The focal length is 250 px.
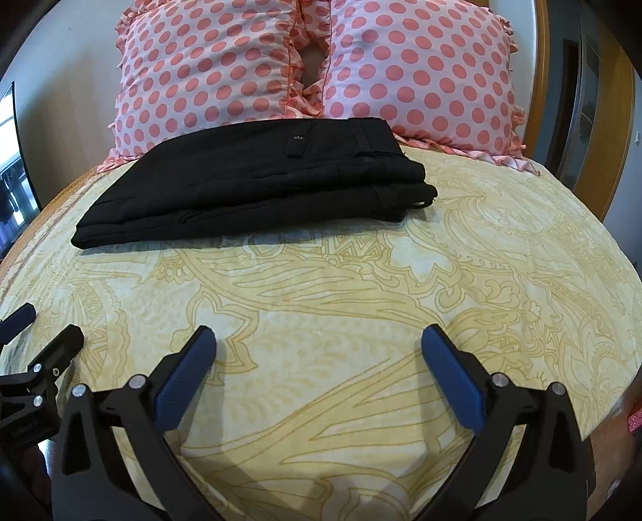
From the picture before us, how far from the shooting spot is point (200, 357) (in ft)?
0.29

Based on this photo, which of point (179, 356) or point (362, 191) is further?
point (362, 191)

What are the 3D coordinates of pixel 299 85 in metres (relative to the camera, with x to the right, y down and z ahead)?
(-0.038, -0.334, 0.372)

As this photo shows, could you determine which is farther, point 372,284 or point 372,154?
point 372,154

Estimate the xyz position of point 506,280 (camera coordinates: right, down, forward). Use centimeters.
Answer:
(12.1, 1.1, 12.6)

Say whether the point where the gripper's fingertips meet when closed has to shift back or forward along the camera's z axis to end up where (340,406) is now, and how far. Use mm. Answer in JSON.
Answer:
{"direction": "back", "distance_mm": 42}

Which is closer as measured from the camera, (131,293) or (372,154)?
(131,293)

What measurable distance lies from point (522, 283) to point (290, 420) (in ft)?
0.53

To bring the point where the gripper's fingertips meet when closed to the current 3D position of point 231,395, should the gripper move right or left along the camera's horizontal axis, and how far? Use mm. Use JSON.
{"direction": "left", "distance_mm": 39}

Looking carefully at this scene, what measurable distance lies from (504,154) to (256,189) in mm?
459

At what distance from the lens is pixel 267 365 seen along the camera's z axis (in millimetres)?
101

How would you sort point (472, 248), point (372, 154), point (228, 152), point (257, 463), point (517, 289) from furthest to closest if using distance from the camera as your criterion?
point (228, 152) > point (372, 154) > point (472, 248) > point (517, 289) > point (257, 463)

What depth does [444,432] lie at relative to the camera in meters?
0.07

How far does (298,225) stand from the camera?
6.88 inches

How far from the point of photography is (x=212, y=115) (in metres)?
0.33

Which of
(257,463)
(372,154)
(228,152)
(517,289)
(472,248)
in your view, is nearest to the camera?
(257,463)

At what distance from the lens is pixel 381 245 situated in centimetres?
15.8

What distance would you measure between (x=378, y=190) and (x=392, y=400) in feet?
0.42

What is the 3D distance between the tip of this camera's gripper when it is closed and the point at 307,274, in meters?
0.03

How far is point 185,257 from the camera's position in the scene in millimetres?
151

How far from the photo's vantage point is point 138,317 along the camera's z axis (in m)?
0.11

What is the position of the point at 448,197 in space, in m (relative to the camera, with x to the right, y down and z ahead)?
(0.124, -0.063, 0.207)

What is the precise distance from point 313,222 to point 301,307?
0.246ft

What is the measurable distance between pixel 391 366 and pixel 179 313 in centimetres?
11.3

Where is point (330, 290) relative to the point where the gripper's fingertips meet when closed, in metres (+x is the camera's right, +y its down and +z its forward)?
(0.005, -0.022, 0.002)

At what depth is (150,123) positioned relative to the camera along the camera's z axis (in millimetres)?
328

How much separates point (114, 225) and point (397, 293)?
219 mm
